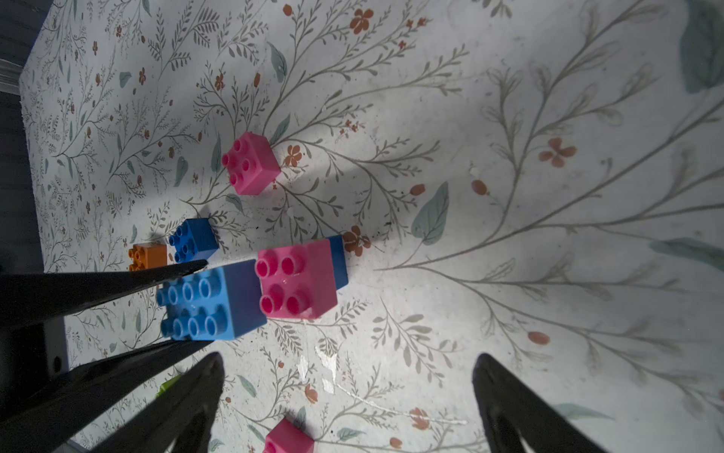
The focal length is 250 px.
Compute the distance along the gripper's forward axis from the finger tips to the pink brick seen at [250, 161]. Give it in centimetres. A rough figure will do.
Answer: 11 cm more.
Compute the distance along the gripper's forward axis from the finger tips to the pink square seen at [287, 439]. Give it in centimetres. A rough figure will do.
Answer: 4 cm more.
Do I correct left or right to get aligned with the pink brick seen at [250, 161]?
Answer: Left, judging by the image.
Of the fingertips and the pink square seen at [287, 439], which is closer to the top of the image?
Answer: The fingertips are nearer the top of the image than the pink square seen at [287, 439].
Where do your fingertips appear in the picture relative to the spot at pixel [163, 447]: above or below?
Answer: The fingertips appear above the spot at pixel [163, 447] in the picture.
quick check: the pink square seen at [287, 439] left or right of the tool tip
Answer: Confirmed: left.
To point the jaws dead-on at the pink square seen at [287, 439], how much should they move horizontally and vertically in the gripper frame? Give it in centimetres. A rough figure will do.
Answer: Go 5 cm to the left and 13 cm down.
